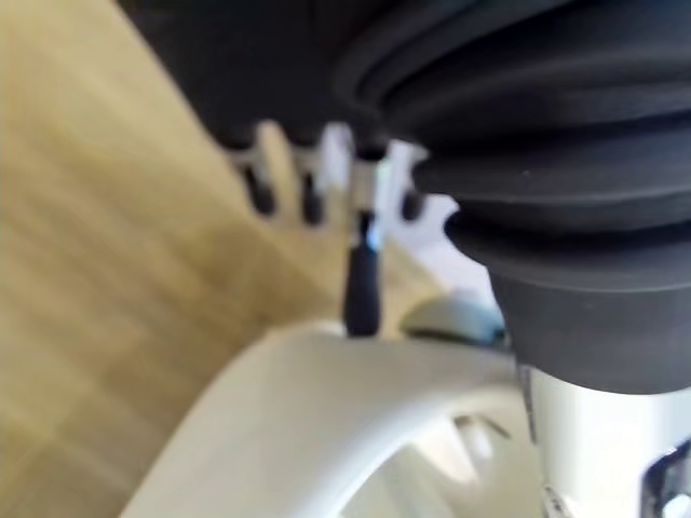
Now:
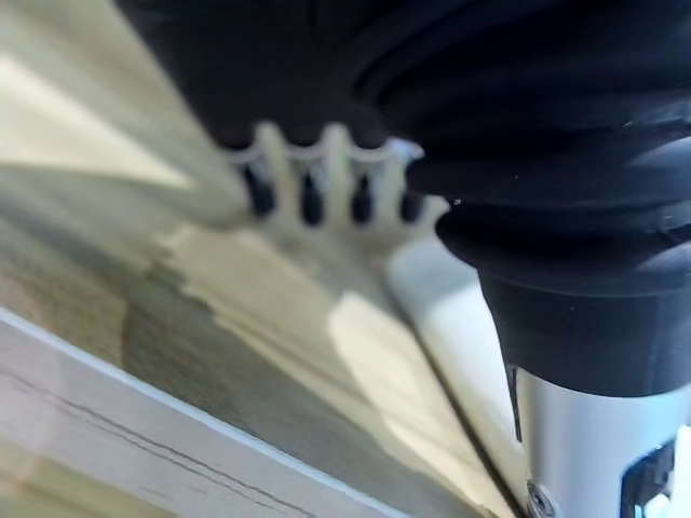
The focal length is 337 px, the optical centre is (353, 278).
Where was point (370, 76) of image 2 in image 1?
on the gripper
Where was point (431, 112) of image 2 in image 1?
on the gripper
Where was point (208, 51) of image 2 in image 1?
on the gripper
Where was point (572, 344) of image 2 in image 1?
on the gripper
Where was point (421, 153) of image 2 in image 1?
on the gripper
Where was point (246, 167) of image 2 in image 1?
on the gripper
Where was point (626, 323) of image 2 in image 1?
on the gripper
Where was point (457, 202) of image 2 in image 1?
on the gripper
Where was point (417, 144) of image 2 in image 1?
on the gripper
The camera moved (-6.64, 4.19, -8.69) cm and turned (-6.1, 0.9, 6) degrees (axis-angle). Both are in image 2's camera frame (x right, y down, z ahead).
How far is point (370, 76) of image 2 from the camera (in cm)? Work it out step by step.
Match in image 1: it moves with the camera, so can't triangulate
Depth by eye ≈ 6.6 cm
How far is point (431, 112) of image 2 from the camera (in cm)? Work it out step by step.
Match in image 1: it moves with the camera, so can't triangulate
Depth by eye ≈ 6.3 cm
